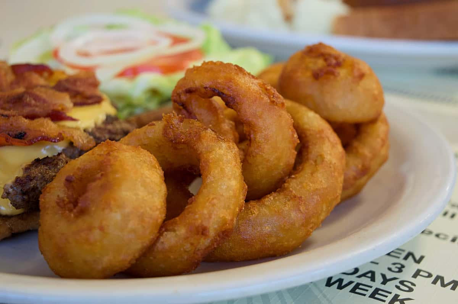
Between the melted cheese slice near (89,115) and the fried onion ring near (292,198), what's closest to the camera?
=> the fried onion ring
Give me the width of the bacon strip near (81,88), please. No need to be exact.
=> approx. 3 centimetres
Judging from the image, how far is the bacon strip near (81,88) from the fried onion ring near (292,198)? No need to be exact.
=> approx. 15 centimetres
Compute the depth of the burger patty near (110,129) in camera coordinates. No need to be exact.
=> approx. 38 centimetres
What distance separates the bacon strip near (81,88) from the camera? No need to be exact.
=> approx. 39 centimetres
